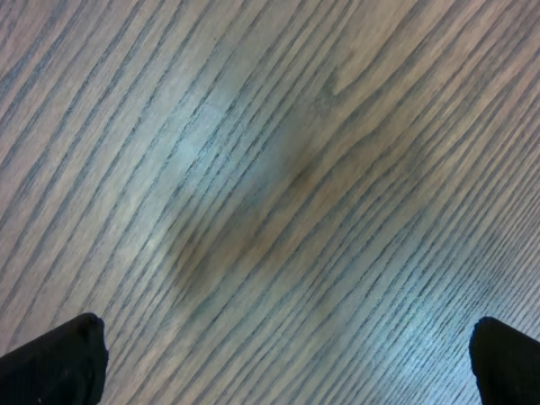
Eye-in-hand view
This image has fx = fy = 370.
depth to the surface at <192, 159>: 167 mm.
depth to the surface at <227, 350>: 178 mm.
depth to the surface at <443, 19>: 156 mm.
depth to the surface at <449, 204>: 166 mm.
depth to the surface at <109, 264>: 174 mm.
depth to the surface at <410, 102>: 161 mm.
